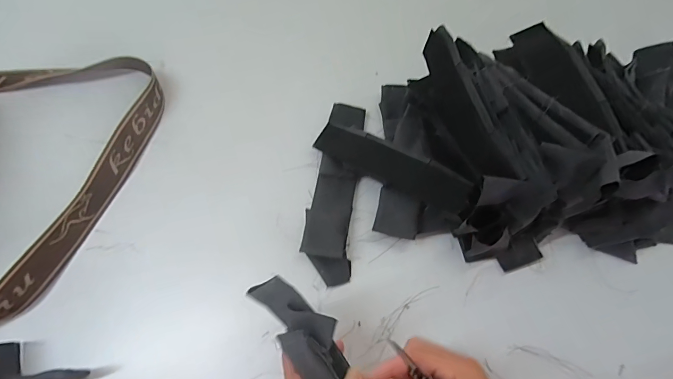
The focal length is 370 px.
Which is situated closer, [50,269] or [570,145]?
[570,145]

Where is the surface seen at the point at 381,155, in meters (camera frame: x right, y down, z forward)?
(0.051, -0.039, 0.426)

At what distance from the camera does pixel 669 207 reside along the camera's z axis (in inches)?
15.72

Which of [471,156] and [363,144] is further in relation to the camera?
[363,144]

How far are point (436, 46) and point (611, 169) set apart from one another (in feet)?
0.676

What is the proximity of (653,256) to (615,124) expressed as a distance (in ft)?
0.529

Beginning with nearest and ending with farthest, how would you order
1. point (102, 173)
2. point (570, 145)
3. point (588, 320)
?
1. point (570, 145)
2. point (588, 320)
3. point (102, 173)

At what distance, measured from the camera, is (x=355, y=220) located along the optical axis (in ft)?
1.391

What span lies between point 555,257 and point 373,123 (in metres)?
0.258

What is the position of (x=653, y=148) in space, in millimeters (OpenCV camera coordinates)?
(288, -37, 340)

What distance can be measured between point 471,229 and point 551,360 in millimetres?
153

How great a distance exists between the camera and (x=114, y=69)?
49.9 centimetres

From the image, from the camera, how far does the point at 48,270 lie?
1.304ft

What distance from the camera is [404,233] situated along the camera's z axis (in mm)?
391

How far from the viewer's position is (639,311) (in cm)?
38.0

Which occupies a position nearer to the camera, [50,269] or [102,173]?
[50,269]

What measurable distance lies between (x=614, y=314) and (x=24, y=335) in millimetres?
595

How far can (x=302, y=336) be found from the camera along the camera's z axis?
285 mm

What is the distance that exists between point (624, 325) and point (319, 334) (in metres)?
0.313

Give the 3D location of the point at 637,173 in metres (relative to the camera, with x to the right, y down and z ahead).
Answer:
(0.253, -0.013, 0.314)

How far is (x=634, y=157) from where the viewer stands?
319 mm

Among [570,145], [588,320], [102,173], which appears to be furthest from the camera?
[102,173]

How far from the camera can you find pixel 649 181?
339 mm
